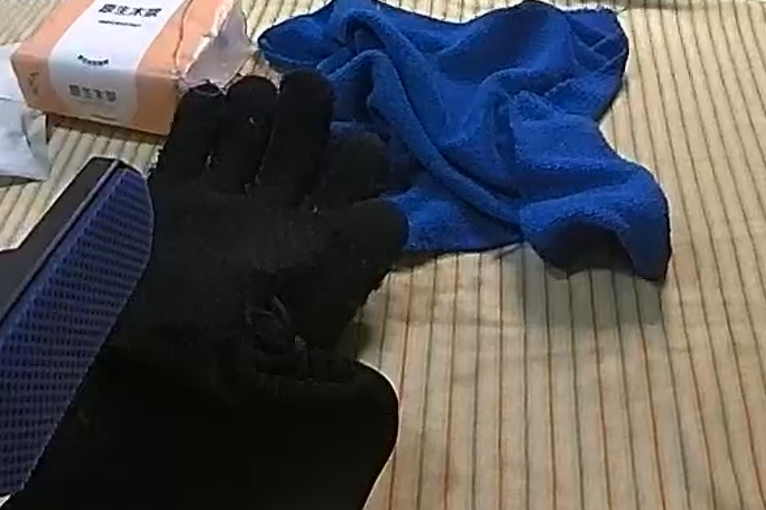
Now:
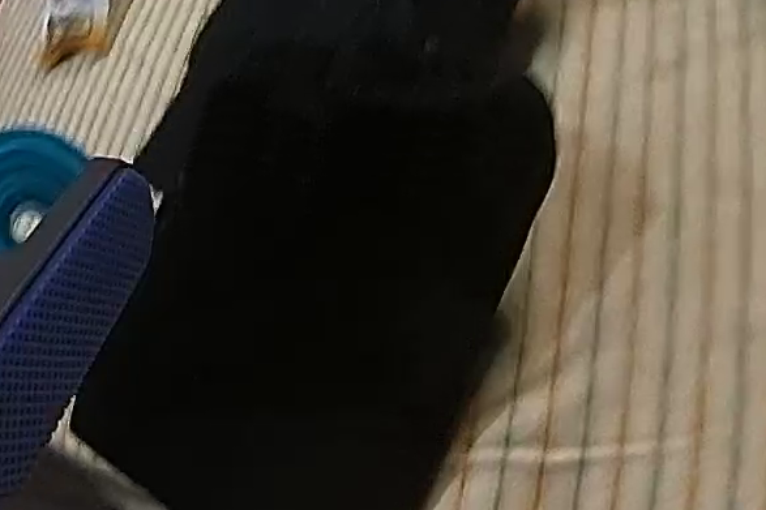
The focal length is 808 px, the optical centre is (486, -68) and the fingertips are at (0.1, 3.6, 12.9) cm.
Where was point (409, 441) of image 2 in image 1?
out of view
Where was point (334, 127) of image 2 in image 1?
[239, 396]
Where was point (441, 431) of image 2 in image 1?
out of view
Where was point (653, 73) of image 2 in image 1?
[454, 380]
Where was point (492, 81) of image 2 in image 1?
[355, 378]
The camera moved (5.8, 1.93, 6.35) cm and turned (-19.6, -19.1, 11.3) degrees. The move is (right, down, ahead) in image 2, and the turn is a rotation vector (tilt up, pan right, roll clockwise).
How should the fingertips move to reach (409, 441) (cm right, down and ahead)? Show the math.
In image 1: out of view, so can't triangulate
Depth by eye ~ 16.5 cm
Right of the camera ~ -1.8 cm
Down from the camera ~ 12.2 cm
Offset = (right, down, depth) - fingertips = (-1.8, 12.2, 16.5) - (0.1, 3.6, 12.9) = (-1.9, 8.6, 3.6) cm
Between the fingers? no
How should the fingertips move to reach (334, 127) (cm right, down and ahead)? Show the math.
In image 1: (239, 396)
Lens distortion: too large to triangulate
Depth by eye ~ 18.3 cm
Right of the camera ~ -3.5 cm
Down from the camera ~ 4.6 cm
Offset = (right, down, depth) - fingertips = (-3.5, 4.6, 18.3) - (0.1, 3.6, 12.9) = (-3.6, 1.0, 5.4) cm
Between the fingers? no
